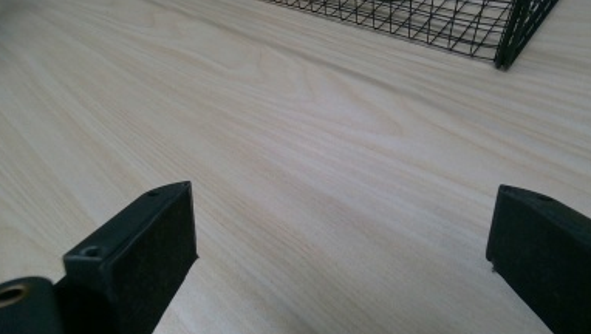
**What distance is the point at <283, 169> from the camera at in centimetres?**
Approx. 17.1 cm.

**Could you figure out which of the point at <458, 160> and the point at <34, 215> is farther away?**
The point at <34, 215>.

**how far away is the point at <245, 84> from the camera in this shot
In centimetres, please.**
Approx. 22.0 cm.

